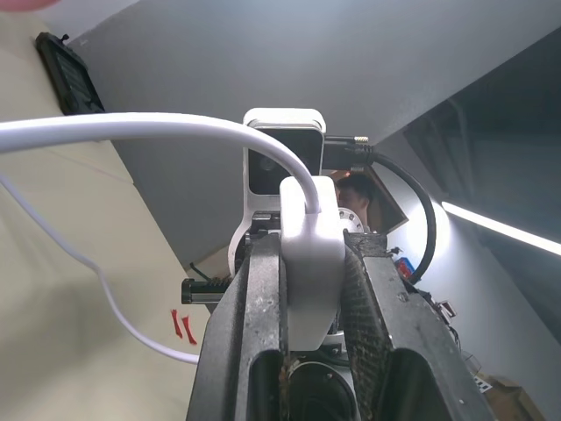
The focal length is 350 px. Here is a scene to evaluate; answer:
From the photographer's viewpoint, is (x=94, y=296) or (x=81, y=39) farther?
(x=81, y=39)

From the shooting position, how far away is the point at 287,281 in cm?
8.6

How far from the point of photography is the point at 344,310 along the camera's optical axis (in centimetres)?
9.0

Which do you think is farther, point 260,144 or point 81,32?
point 81,32

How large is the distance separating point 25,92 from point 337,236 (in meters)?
0.49

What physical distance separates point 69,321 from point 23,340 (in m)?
0.05

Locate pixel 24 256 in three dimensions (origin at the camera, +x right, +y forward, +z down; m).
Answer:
(-0.208, 0.278, 0.036)

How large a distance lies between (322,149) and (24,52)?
519mm

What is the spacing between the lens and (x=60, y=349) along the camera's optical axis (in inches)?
10.32

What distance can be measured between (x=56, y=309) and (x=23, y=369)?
6.1cm

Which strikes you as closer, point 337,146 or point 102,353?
point 337,146

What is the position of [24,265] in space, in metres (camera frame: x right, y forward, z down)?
(-0.205, 0.273, 0.043)

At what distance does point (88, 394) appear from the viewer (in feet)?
0.86

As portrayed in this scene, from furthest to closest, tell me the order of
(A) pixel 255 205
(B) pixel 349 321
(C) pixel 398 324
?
(A) pixel 255 205 → (B) pixel 349 321 → (C) pixel 398 324

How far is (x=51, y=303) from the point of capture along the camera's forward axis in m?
0.28

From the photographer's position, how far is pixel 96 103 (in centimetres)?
59.6

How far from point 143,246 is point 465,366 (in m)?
0.51

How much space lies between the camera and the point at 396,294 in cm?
6.8

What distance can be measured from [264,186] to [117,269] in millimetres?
275

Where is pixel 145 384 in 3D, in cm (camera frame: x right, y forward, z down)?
(-13.0, 33.0, 16.7)

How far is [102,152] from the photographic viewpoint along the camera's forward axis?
568 millimetres

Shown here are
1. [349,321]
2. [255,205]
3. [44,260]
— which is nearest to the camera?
[349,321]

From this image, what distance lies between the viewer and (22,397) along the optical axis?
0.22 metres
